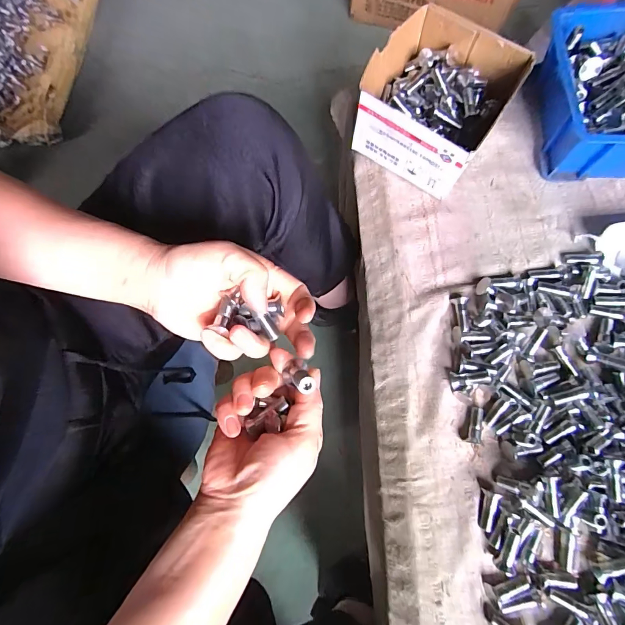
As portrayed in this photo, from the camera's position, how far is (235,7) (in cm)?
99.3

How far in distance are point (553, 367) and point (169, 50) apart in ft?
3.668

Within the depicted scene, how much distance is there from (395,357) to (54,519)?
33.5 cm

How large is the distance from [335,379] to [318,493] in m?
0.197

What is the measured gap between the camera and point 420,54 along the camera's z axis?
42.6 cm

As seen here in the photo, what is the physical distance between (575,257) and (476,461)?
0.246 metres

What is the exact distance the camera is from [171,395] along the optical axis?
0.499 m

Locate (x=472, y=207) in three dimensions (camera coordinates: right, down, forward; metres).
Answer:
(0.182, -0.120, 0.420)

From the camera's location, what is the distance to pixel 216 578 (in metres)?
0.216

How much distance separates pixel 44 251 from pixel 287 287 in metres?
0.172

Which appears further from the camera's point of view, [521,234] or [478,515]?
[521,234]

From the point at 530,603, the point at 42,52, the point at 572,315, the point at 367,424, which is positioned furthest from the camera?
the point at 42,52

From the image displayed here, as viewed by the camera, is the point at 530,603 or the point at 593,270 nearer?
the point at 530,603

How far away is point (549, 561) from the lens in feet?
1.076

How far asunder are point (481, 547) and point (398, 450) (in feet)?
0.352

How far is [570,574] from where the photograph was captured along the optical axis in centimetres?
32.3

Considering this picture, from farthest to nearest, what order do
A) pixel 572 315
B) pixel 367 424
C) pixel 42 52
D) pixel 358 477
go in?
pixel 42 52 → pixel 358 477 → pixel 367 424 → pixel 572 315

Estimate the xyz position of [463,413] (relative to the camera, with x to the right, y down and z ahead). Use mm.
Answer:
(150, 101, 366)

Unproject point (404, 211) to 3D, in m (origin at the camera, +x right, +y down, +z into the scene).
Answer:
(0.106, -0.116, 0.422)

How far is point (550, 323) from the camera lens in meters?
0.380

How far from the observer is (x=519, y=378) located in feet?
1.226

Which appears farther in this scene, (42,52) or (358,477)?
(42,52)

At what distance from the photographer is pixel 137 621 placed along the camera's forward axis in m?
0.206
